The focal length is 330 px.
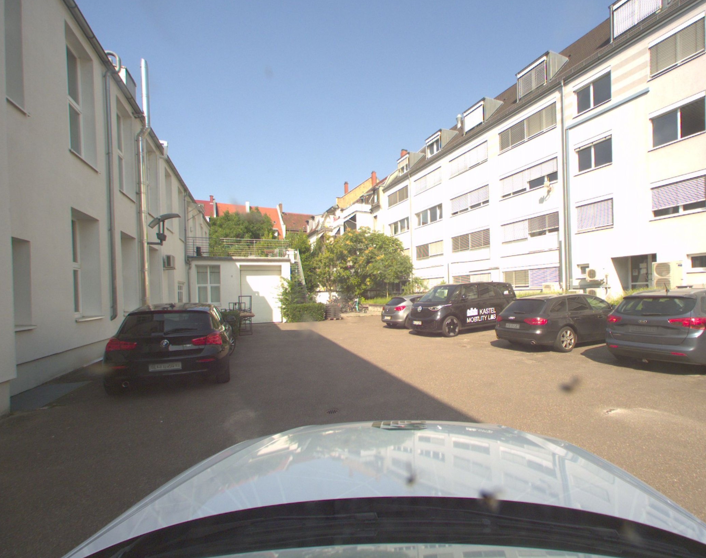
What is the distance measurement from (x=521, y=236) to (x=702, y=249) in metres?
8.96

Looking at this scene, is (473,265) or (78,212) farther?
(473,265)

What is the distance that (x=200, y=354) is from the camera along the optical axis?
5592 millimetres

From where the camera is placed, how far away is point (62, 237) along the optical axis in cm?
749

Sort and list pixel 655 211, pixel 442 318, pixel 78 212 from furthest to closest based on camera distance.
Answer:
pixel 655 211 → pixel 442 318 → pixel 78 212

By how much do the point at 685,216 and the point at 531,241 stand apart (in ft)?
25.0

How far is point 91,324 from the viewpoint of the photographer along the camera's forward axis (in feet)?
28.1

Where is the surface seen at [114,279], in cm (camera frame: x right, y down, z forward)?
(-624, 5, 977)

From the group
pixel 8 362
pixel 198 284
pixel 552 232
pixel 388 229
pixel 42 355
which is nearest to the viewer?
pixel 8 362

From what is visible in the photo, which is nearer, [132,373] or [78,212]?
[132,373]

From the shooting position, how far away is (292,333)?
13624mm

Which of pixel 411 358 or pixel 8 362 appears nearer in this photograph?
pixel 8 362

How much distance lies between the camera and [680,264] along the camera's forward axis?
11821 millimetres

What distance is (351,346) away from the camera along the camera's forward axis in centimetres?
990

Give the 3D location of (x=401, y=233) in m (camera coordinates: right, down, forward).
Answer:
(5.14, -4.49, 33.39)

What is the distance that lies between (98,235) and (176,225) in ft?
31.7

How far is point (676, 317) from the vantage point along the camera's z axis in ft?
16.2

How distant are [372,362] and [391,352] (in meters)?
1.30

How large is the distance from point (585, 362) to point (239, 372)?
7036mm

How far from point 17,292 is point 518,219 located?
21530mm

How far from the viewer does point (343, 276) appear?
28.8m

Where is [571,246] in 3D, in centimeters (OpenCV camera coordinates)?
(1181, -172, 1662)

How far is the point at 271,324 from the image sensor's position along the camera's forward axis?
1882cm
